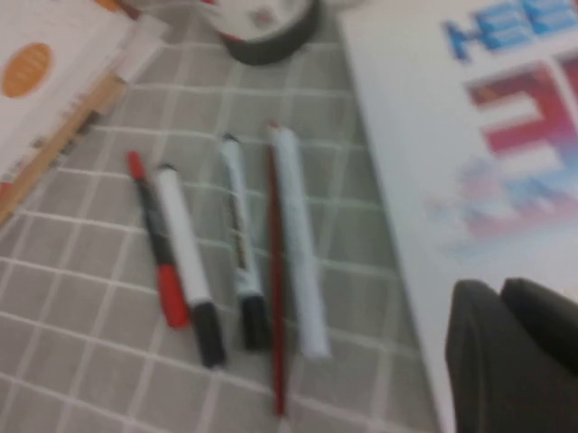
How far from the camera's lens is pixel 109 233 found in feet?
1.312

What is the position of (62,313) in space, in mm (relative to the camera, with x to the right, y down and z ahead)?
(-154, 64, 386)

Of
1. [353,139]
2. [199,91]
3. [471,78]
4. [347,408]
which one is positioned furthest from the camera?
[199,91]

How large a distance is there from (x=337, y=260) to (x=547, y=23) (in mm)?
187

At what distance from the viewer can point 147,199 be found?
1.279ft

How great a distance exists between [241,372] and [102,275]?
13.1 centimetres

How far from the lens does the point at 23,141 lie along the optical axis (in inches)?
16.62

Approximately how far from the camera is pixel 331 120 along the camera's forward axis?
0.373 m

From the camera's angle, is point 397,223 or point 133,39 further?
point 133,39

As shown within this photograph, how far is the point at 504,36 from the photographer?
0.331 meters

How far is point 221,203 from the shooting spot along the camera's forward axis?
37.7cm

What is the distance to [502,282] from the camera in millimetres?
278

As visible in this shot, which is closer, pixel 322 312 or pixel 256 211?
pixel 322 312

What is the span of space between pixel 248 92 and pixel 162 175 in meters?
0.091

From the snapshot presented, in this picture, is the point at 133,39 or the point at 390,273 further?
the point at 133,39

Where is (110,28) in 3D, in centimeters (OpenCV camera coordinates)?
(-13.4, -15.2, 43.0)

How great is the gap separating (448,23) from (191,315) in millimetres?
246

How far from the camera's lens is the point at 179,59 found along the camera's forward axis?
1.462 feet

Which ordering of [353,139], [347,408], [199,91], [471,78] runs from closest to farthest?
1. [347,408]
2. [471,78]
3. [353,139]
4. [199,91]

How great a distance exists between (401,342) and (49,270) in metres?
0.261

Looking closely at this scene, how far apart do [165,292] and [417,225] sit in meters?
0.161

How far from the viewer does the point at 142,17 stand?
0.471 m

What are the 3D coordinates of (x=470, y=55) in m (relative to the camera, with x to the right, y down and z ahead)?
(0.115, -0.102, 0.335)
